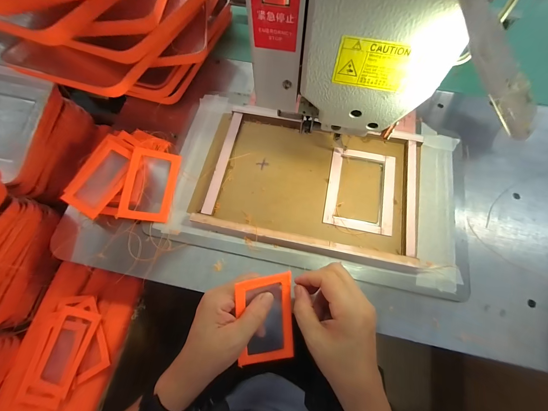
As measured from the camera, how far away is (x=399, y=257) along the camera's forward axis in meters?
0.305

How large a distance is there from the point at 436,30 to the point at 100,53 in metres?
0.362

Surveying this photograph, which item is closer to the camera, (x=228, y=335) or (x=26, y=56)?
(x=228, y=335)

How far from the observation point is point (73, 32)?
29.3 cm

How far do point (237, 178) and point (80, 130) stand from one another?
1.008 ft

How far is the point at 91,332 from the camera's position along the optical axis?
0.352m

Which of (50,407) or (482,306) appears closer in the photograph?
(482,306)

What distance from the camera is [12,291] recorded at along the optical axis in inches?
13.27

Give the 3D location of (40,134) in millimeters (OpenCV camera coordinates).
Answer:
(-344, -104, 369)

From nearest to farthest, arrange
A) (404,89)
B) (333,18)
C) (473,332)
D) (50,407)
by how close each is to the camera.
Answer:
(333,18)
(404,89)
(473,332)
(50,407)

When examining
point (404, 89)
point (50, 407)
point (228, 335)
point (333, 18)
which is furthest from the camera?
point (50, 407)

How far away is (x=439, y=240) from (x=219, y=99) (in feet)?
1.300

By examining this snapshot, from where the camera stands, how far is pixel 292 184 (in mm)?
362

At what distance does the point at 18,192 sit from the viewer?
0.349 meters

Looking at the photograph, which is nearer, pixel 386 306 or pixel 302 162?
pixel 386 306

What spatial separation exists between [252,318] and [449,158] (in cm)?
36.2

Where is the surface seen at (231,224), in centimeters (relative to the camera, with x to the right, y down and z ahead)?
(-5.6, 2.6, 32.6)

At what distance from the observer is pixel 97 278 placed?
39.5cm

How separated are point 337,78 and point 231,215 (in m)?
0.211

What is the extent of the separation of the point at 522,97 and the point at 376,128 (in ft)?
0.357

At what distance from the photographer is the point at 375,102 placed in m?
0.221

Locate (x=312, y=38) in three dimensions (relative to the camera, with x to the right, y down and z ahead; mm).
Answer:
(29, -124, 184)

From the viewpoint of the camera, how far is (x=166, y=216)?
1.131 feet
